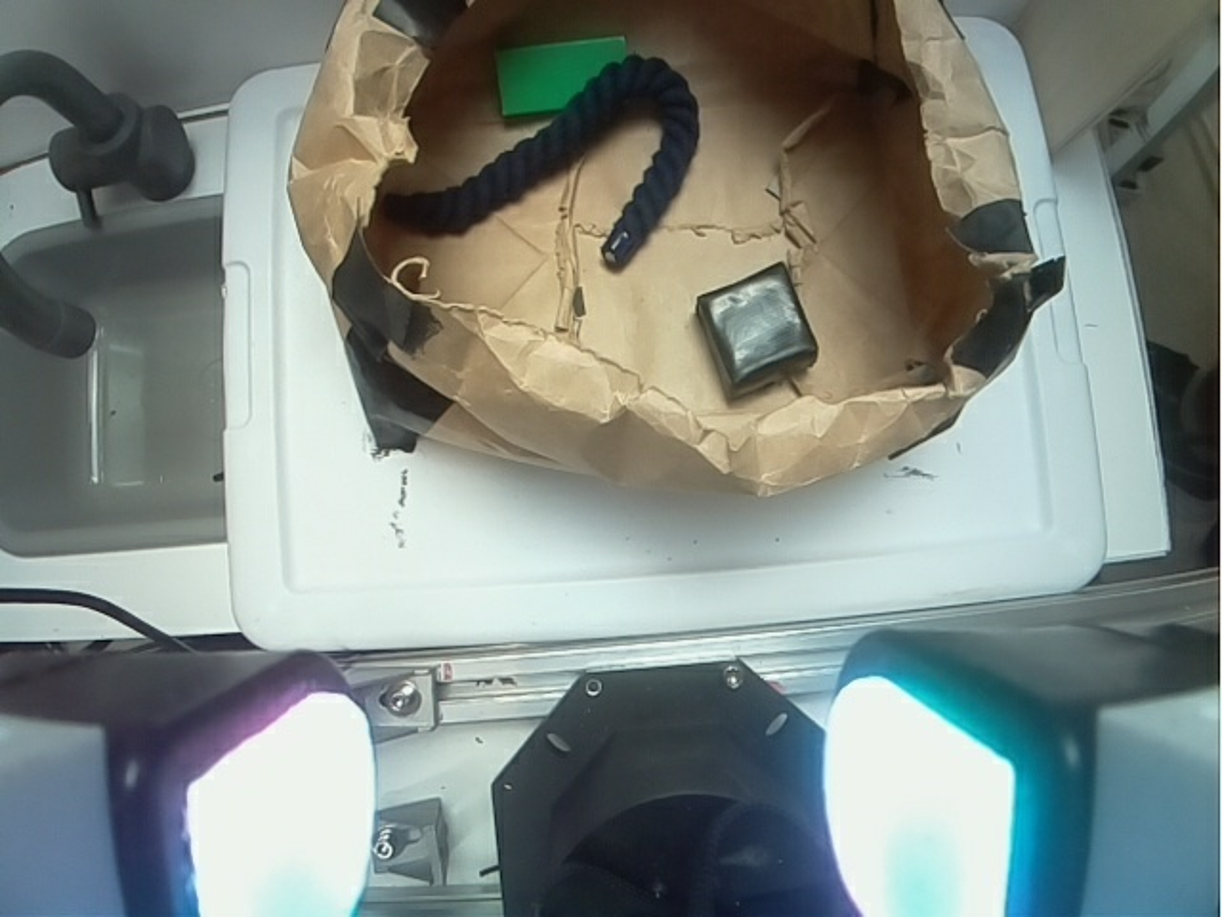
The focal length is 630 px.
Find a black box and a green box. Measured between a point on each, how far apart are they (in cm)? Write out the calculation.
Black box: pixel (755, 333), depth ≈ 27.4 cm
Green box: pixel (558, 71), depth ≈ 29.2 cm
Gap in the image plane ≈ 15.6 cm
Depth gap = 29.2 − 27.4 = 1.8 cm
Distance = √(gap in the image plane² + depth gap²) = √(15.6² + 1.8²) = 15.7 cm
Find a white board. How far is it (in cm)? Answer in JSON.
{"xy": [631, 554], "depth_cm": 29.1}
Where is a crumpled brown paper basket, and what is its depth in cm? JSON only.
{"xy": [631, 411], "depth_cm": 17.5}
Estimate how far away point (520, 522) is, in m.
0.295
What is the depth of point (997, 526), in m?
0.285
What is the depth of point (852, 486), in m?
0.289
